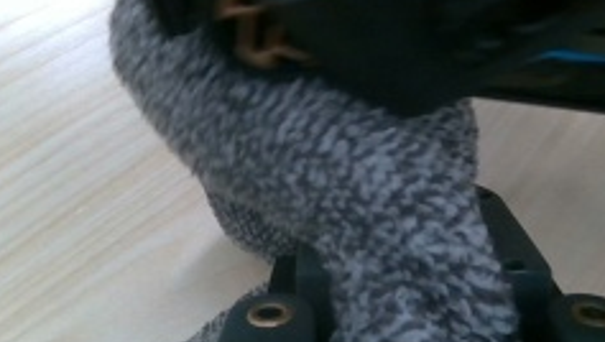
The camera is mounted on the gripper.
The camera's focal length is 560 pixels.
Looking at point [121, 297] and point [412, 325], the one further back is point [121, 297].
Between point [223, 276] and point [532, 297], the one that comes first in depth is point [532, 297].
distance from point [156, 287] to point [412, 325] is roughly 10.9 centimeters
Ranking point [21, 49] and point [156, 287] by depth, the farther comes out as point [21, 49].
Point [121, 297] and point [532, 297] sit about 11.8 centimeters from each other.
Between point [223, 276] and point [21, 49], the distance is 11.4 centimeters.
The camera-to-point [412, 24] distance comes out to 6.1 centimeters.
